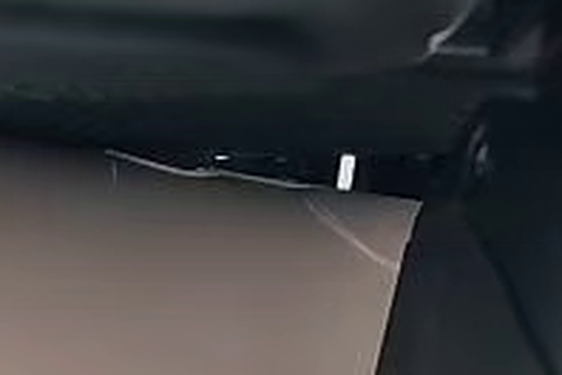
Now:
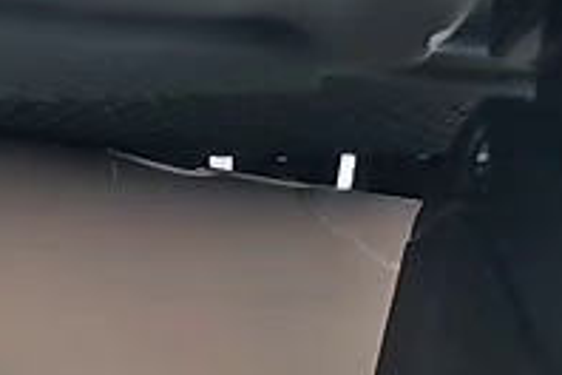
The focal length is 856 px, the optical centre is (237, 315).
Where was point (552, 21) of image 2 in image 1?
on the gripper
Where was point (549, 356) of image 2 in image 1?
on the gripper
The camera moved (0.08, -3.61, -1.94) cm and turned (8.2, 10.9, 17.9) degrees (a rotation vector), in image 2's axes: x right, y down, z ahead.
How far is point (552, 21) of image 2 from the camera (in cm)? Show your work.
Same point in image 1: it moves with the camera, so can't triangulate
Estimated depth ≈ 6.3 cm
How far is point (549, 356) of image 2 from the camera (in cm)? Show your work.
Same point in image 1: it moves with the camera, so can't triangulate
Estimated depth ≈ 6.0 cm
